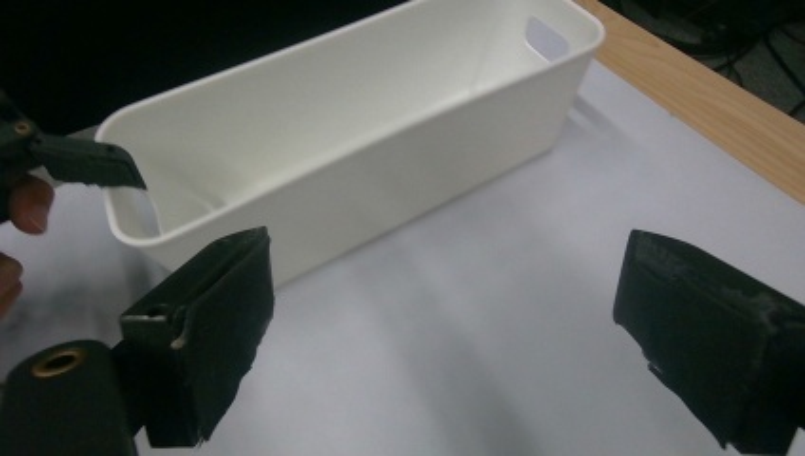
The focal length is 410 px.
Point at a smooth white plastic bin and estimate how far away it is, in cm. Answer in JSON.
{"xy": [323, 141], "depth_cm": 30.5}
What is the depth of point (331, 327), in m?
0.248
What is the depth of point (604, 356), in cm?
22.9
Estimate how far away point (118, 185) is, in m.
0.190
